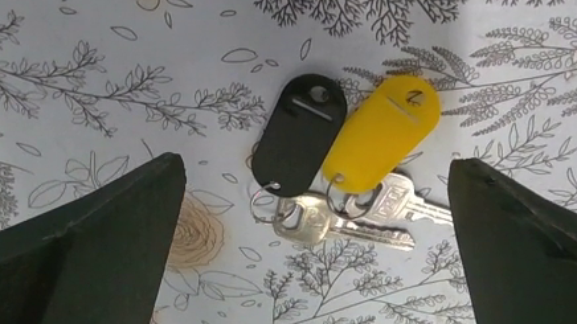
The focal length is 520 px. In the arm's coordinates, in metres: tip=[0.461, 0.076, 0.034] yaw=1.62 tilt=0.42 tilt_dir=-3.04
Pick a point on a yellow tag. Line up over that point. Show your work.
Yellow tag: pixel (400, 113)
Where the gripper would land: (315, 130)
Error right in the picture ≈ 0.026 m
Error up in the picture ≈ 0.008 m
Picture right, in the arm's axes = (cos(yaw), sin(yaw)) = (cos(1.62), sin(1.62)) = (-0.049, 0.999)
Picture up, in the arm's axes = (-sin(yaw), cos(yaw)) = (-0.999, -0.049)
Move = error right × picture right + error up × picture up = 0.026 × (-0.049, 0.999) + 0.008 × (-0.999, -0.049) = (-0.009, 0.026) m
New position = tip + move = (0.461, 0.076) + (-0.009, 0.026) = (0.452, 0.102) m
Distance to move = √((-0.009)² + 0.026²) = 0.028 m
Lined up already (within 0.02 m)? 0.028 ≥ 0.02, so no
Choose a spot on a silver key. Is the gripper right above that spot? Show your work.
Silver key: pixel (397, 200)
Where the gripper would land: (315, 130)
Error right in the picture ≈ 0.029 m
Error up in the picture ≈ -0.029 m
Picture right, in the arm's axes = (cos(yaw), sin(yaw)) = (cos(1.62), sin(1.62)) = (-0.049, 0.999)
Picture up, in the arm's axes = (-sin(yaw), cos(yaw)) = (-0.999, -0.049)
Move = error right × picture right + error up × picture up = 0.029 × (-0.049, 0.999) + (-0.029) × (-0.999, -0.049) = (0.028, 0.030) m
New position = tip + move = (0.461, 0.076) + (0.028, 0.030) = (0.489, 0.106) m
Distance to move = √(0.028² + 0.030²) = 0.041 m
Lined up (within 0.02 m)? 0.041 ≥ 0.02, so no
